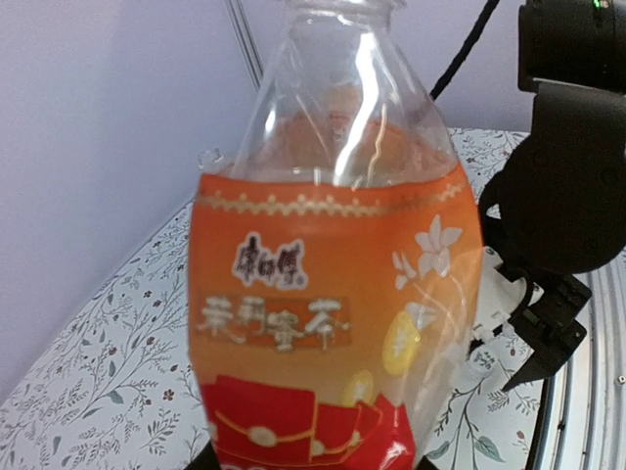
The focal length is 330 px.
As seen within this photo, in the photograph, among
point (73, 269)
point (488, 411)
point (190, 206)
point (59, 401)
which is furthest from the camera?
point (190, 206)

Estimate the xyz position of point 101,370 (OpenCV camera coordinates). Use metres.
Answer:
(-0.309, 0.207, 0.398)

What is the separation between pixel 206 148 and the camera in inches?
31.08

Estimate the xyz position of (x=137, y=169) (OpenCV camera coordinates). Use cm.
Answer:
(-36.3, -12.8, 63.1)

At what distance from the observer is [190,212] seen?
2.265ft

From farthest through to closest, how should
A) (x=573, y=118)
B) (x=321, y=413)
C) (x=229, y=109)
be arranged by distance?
(x=229, y=109) > (x=573, y=118) > (x=321, y=413)

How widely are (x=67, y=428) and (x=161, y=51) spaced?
29.32 inches

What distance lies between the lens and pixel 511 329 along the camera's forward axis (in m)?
0.297

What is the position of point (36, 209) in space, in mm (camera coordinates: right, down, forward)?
(-486, -39, 455)

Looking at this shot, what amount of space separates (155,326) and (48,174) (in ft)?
1.123

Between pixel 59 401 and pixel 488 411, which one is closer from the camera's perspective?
pixel 488 411

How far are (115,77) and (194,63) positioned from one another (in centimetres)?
21.9

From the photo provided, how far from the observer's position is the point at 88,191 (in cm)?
54.2

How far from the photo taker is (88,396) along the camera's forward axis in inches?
14.31

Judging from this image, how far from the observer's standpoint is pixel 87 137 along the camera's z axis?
524 mm

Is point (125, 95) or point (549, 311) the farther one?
point (125, 95)

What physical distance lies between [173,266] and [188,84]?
44.2cm

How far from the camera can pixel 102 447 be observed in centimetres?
29.6

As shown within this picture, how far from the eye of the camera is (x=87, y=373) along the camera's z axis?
0.398 m

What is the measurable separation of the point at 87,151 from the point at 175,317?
14.55 inches

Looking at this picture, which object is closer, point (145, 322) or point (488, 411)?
point (488, 411)

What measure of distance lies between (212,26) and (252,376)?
0.921 metres

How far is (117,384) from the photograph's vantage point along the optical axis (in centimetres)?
37.3
